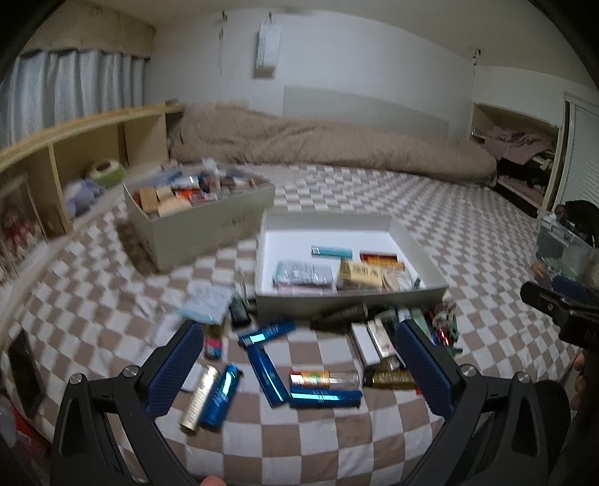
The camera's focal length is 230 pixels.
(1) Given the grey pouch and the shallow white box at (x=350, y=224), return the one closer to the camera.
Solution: the grey pouch
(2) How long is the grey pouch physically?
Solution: 10.0 cm
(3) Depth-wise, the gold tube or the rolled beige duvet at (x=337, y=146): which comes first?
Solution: the gold tube
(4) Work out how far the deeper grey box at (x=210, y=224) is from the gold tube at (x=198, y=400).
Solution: 32.1 cm
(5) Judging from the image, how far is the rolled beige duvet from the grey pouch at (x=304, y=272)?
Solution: 86.5 cm
